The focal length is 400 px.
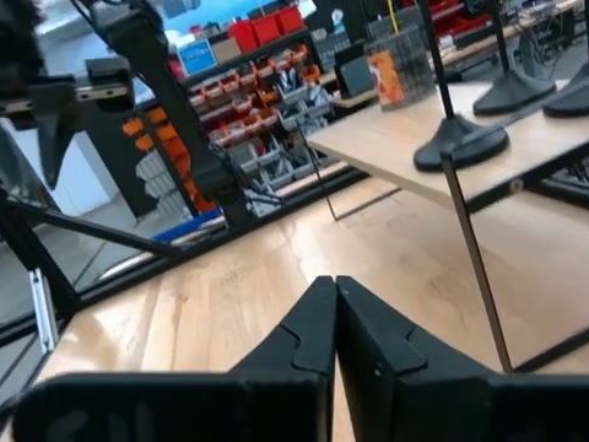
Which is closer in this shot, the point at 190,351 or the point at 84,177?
the point at 190,351

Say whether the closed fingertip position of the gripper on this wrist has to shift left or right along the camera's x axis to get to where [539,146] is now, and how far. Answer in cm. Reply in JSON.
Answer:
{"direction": "right", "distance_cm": 15.4}

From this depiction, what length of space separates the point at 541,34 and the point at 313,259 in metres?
3.038

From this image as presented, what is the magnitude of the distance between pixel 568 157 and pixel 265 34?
2.221m

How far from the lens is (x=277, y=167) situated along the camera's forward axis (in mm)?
2421

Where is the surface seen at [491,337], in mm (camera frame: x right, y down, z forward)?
(164, 97, 328)

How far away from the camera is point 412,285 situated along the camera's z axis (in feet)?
1.409

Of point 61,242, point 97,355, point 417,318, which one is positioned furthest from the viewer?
point 61,242

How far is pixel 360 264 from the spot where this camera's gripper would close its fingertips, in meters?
0.410

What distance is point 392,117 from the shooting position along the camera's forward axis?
50.7cm

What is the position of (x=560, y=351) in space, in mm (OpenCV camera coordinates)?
(197, 97, 291)

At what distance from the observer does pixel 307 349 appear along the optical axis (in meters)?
0.065

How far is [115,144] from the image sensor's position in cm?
411.5

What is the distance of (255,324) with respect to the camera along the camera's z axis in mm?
480

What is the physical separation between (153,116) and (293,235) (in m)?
2.291

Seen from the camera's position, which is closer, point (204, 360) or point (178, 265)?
point (204, 360)

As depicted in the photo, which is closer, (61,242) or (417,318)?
(417,318)

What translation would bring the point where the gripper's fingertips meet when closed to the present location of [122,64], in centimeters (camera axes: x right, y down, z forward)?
(-15.7, -15.2, 22.6)

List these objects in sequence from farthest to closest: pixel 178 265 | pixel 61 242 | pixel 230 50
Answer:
1. pixel 61 242
2. pixel 230 50
3. pixel 178 265

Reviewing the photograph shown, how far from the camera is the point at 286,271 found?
57.1 cm

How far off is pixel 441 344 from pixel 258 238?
0.665 metres

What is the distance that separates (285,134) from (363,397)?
238.5 cm

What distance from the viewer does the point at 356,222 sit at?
2.046 feet

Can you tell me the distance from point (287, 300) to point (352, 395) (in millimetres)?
425

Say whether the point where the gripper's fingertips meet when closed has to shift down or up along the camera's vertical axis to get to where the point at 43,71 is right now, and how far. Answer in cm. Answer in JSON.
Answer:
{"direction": "up", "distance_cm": 13.9}

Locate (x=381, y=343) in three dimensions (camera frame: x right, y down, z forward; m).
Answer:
(0.015, 0.021, 0.067)

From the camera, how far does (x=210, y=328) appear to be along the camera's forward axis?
512 millimetres
